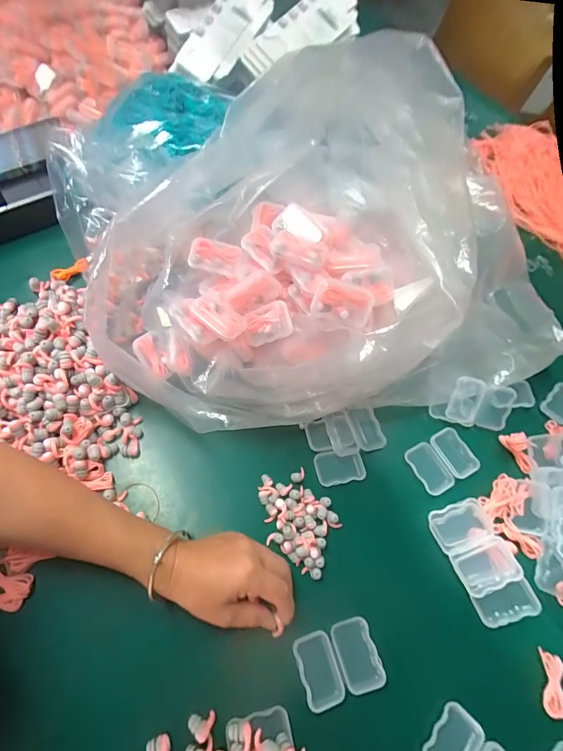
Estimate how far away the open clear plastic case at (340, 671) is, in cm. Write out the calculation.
Endpoints: (300, 678), (377, 649)
True span ≈ 7.8 cm
Span in the image = sqrt((377 - 300)^2 + (678 - 649)^2) = 82 px
Focal length ≈ 370 px
Distance from the camera = focal length * true span / span in the image = 370 * 7.8 / 82 = 35.2 cm
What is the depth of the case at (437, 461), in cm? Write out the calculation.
Endpoints: (416, 477), (467, 445)
True span ≈ 7.1 cm
Span in the image = sqrt((467 - 416)^2 + (477 - 445)^2) = 60 px
Distance from the camera = focal length * true span / span in the image = 370 * 7.1 / 60 = 43.8 cm
